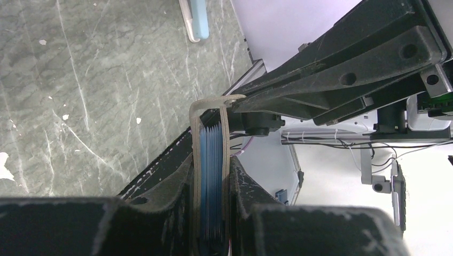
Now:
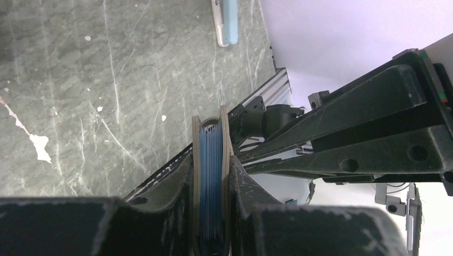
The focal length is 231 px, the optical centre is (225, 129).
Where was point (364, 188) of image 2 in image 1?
[350, 170]
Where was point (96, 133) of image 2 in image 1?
[65, 143]
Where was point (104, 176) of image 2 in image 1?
[78, 187]
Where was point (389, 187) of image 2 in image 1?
[373, 167]
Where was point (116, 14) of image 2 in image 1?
[73, 14]
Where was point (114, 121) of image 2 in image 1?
[84, 129]
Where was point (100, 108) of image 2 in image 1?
[65, 116]
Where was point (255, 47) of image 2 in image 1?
[229, 40]
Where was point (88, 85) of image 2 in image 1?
[50, 93]
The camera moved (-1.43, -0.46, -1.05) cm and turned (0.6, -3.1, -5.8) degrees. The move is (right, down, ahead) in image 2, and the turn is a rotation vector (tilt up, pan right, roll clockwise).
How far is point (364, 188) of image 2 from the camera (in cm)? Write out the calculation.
Same point in image 1: (350, 170)
Lens distortion: small
Without the rotation = (350, 170) rotated by (-0.6, 3.1, 5.8) degrees = (362, 187)
Shift in x = 362 − 364 = -2 px, too small to triangulate
Depth ≈ 98.4 cm
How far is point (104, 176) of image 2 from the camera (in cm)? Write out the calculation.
Same point in image 1: (78, 187)
Lens distortion: small
Without the rotation = (78, 187) rotated by (-0.6, 3.1, 5.8) degrees = (90, 174)
Shift in x = 90 − 104 = -14 px
Pixels from centre = 90 − 225 = -135 px
Depth = (focal length × move right − pixels from centre × move ahead) ÷ shift = (231 × (-1.43) − (-135) × (-1.05)) ÷ (-14) = (-330.33 − 141.75) ÷ (-14) = -472.08 ÷ (-14) = 33.7 cm
